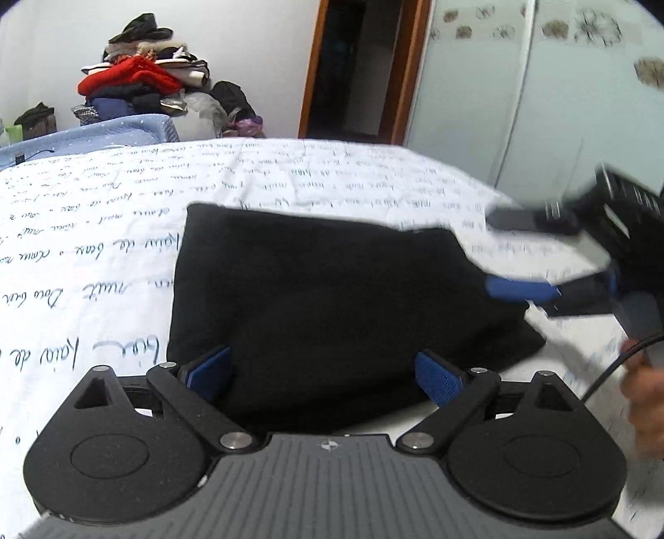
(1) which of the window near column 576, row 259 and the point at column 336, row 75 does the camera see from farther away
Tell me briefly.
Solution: I can't spot any window.
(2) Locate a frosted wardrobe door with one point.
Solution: column 540, row 104
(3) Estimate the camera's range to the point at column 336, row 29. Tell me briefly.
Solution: About 2.670 m from the camera.
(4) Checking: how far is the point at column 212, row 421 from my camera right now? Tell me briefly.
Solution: I'd estimate 0.067 m.
